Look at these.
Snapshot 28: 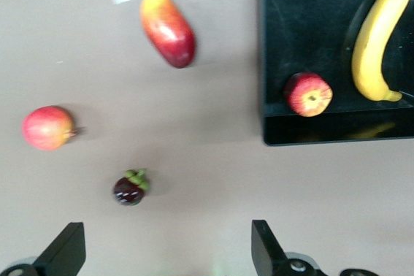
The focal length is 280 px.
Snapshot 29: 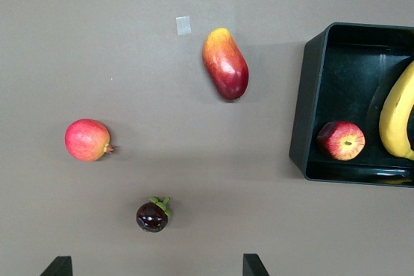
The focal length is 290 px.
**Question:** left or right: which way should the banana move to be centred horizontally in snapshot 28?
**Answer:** left

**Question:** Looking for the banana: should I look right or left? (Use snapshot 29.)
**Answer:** right

